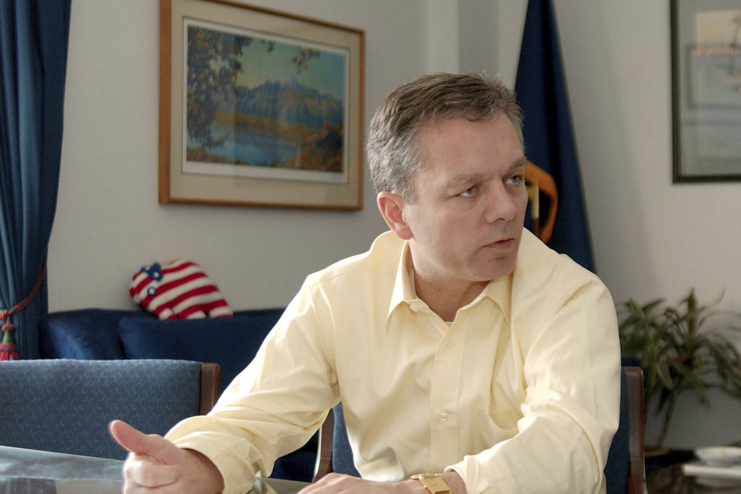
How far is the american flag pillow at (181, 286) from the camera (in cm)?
341.0
